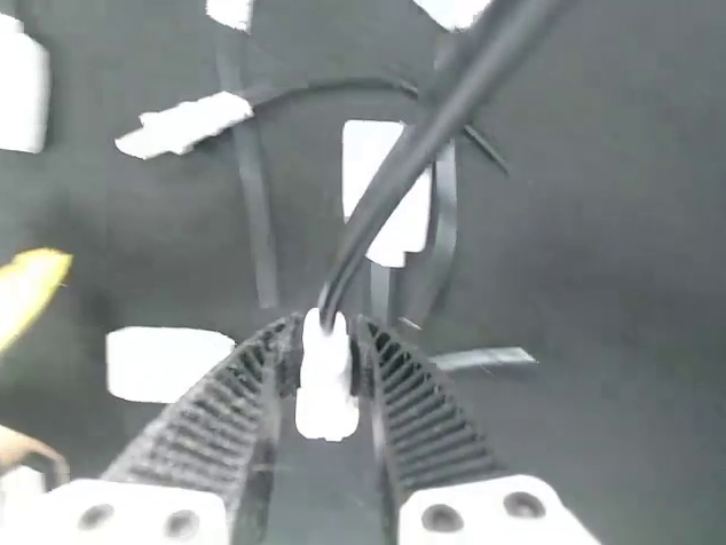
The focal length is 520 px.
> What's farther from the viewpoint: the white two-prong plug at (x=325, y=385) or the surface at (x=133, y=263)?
The surface at (x=133, y=263).
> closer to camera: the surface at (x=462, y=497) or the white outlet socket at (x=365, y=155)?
The surface at (x=462, y=497).
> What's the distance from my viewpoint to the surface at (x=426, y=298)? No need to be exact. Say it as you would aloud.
Twenty-five centimetres.
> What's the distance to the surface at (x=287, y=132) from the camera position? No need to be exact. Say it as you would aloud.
Twenty-four centimetres.
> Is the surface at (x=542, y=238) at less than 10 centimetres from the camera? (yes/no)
No.
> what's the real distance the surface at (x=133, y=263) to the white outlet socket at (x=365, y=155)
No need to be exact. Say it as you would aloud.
Twelve centimetres.
